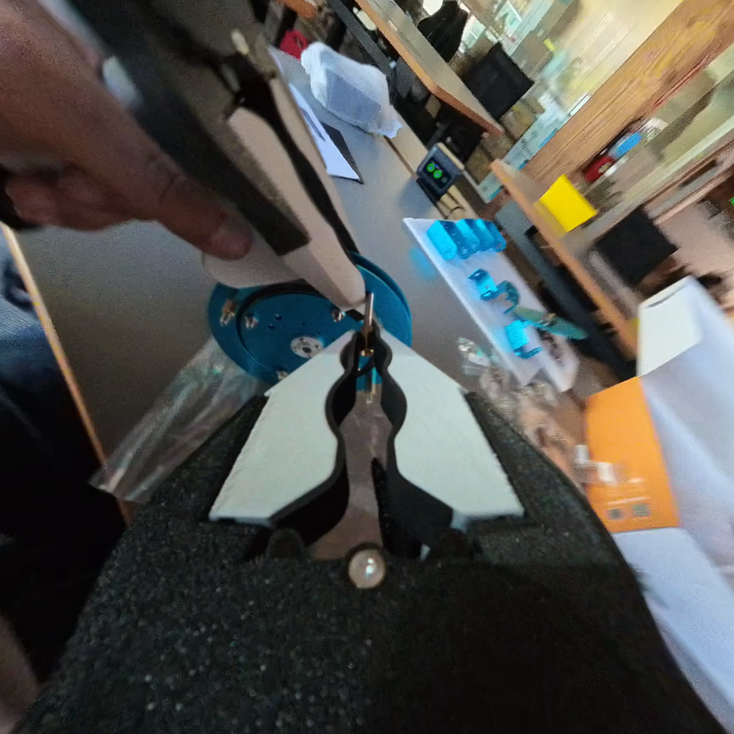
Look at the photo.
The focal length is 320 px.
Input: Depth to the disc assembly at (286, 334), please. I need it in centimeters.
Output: 19.1 centimeters
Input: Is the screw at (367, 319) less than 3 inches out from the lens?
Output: no
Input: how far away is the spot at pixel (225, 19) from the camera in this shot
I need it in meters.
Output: 0.099 meters
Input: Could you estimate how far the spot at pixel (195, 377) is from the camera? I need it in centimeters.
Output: 20.9 centimeters
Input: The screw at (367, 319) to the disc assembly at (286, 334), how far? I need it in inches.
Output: 2.4 inches
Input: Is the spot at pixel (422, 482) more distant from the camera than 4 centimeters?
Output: yes
